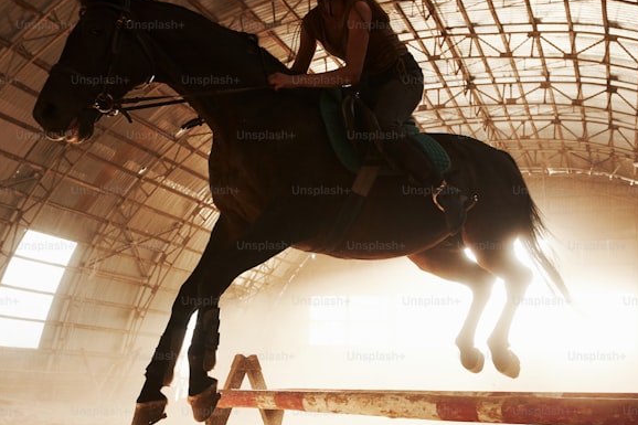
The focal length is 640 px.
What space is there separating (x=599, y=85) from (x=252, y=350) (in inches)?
838

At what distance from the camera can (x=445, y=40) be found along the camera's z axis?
2058cm

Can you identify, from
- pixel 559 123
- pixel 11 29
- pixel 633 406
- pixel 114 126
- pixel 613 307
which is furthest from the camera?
pixel 613 307

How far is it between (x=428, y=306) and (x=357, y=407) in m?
28.3

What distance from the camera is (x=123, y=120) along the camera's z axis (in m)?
21.0

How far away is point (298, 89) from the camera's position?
4072 millimetres

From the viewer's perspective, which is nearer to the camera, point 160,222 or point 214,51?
point 214,51

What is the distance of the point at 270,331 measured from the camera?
114 feet

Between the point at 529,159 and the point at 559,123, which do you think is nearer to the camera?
the point at 559,123

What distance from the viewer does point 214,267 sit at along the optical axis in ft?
11.4

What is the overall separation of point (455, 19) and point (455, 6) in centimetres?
74

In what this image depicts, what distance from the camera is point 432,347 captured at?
103 feet

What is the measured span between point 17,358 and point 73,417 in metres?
5.15

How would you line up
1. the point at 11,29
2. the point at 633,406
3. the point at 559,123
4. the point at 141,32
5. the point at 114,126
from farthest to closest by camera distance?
the point at 559,123
the point at 114,126
the point at 11,29
the point at 141,32
the point at 633,406

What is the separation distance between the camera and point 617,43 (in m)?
19.9

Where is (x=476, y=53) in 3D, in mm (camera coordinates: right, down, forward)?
(5272, -5276, 21789)

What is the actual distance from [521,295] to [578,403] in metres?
2.53

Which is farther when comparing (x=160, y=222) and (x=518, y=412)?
(x=160, y=222)

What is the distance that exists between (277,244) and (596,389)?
2969 cm

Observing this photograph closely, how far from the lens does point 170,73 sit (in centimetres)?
398

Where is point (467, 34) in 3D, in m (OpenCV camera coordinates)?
(4.58, -5.43, 20.10)

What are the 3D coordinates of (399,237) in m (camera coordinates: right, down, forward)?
(0.53, 0.17, 4.18)

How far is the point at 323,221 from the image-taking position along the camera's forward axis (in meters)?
3.79
